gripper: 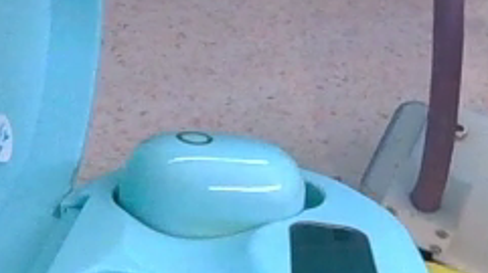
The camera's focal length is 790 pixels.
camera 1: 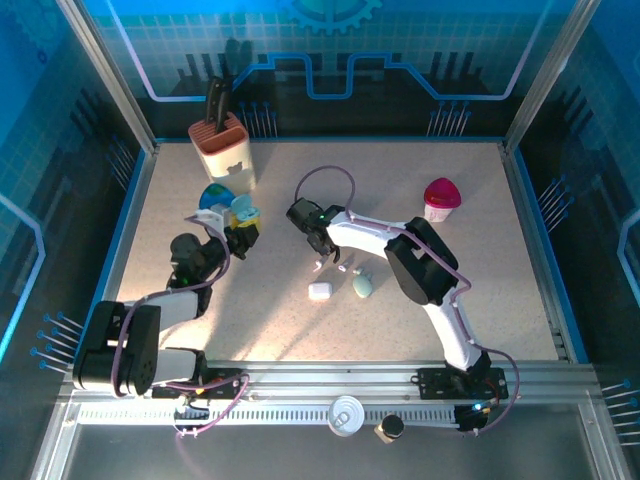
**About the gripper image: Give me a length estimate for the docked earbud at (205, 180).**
Around 0.8in.

